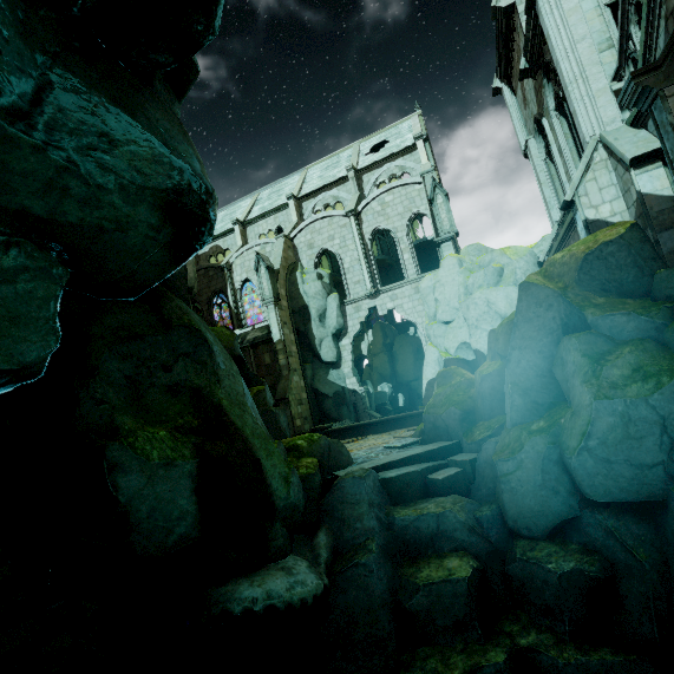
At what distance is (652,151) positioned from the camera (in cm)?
915

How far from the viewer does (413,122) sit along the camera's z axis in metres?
34.3

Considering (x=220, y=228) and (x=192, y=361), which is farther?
(x=220, y=228)

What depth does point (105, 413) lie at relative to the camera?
5.84 metres

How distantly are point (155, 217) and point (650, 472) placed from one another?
9.15 metres

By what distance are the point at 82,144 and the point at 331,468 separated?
894 centimetres

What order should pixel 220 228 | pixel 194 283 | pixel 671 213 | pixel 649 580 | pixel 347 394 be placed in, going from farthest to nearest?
pixel 220 228 → pixel 194 283 → pixel 347 394 → pixel 671 213 → pixel 649 580

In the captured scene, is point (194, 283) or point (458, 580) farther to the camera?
point (194, 283)

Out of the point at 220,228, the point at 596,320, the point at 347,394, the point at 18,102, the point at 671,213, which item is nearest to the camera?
the point at 18,102

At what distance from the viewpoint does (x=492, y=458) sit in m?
8.21

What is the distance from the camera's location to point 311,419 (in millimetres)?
25416

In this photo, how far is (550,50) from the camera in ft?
38.5

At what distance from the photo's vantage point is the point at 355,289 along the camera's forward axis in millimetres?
28202

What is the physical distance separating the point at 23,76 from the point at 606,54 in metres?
13.6

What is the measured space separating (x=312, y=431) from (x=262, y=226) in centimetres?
2241

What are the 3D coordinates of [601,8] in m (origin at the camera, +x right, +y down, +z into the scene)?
(7.40, -9.15, 10.81)

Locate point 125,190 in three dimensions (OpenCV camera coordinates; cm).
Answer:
(-311, -215, 567)

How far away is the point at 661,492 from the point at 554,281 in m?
4.88

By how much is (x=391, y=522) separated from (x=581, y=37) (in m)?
13.9

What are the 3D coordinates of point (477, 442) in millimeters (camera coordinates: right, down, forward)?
(3720, 2789, 9863)

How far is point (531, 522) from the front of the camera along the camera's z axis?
294 inches

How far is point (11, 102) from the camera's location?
4511 millimetres

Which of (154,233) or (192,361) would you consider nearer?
(154,233)
